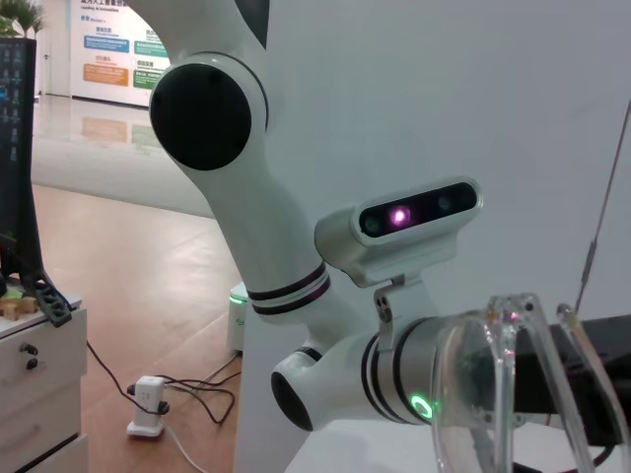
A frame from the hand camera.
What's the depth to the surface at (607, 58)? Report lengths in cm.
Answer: 56.4 cm
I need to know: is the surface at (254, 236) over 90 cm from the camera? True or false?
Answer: false
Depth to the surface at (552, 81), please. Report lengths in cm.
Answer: 58.6 cm
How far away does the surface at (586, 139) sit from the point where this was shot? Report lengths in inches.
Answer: 23.1 in
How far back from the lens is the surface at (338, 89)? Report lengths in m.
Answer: 0.668 m
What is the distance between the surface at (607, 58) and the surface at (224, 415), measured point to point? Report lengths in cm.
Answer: 160.4 cm
